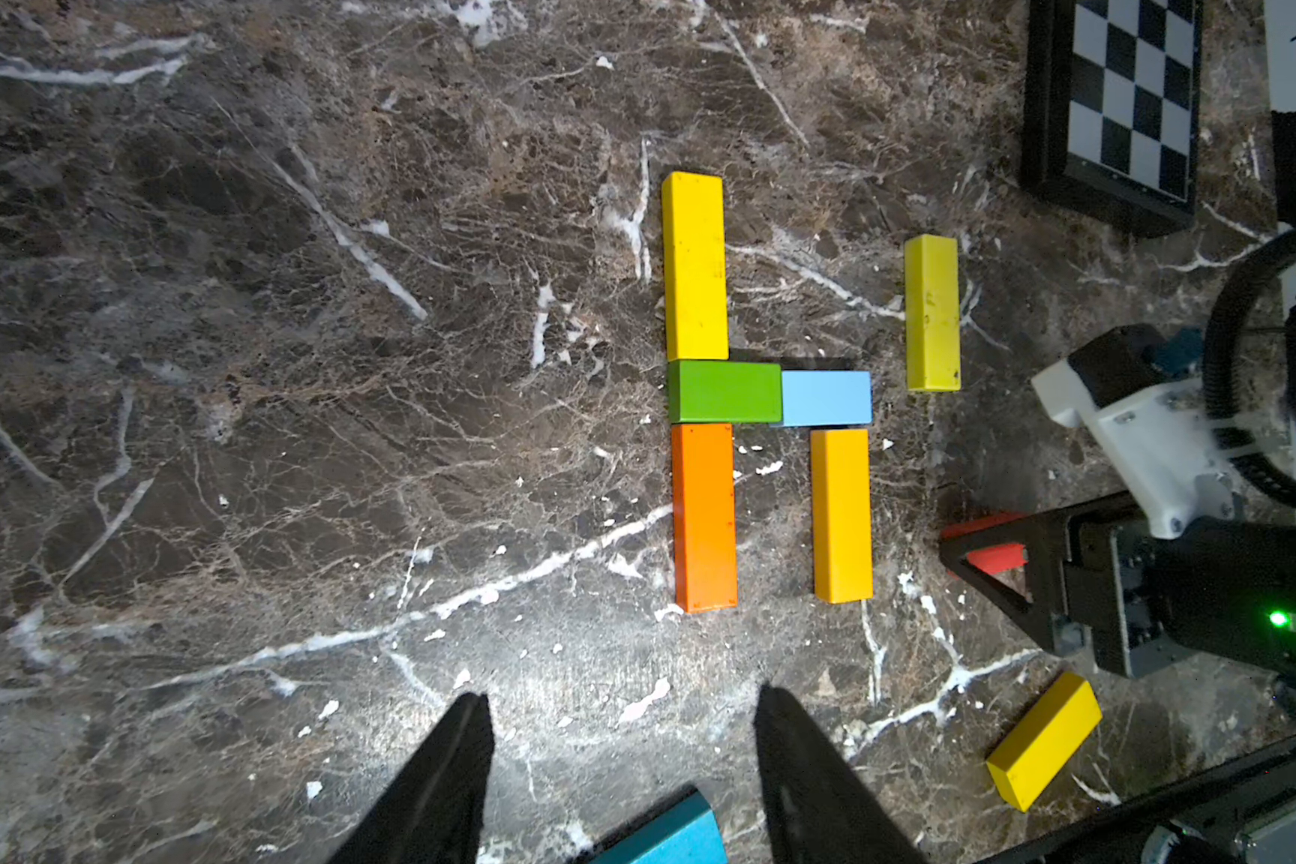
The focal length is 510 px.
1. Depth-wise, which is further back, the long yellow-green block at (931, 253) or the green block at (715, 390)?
Looks like the long yellow-green block.
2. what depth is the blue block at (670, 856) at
Around 9.7 inches.
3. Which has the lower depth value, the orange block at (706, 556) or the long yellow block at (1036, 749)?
The orange block, it seems.
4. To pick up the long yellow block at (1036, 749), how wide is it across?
It's about 1.5 inches across.
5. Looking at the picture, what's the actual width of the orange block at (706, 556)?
1.2 inches
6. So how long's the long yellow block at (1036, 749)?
It measures roughly 3.7 inches.
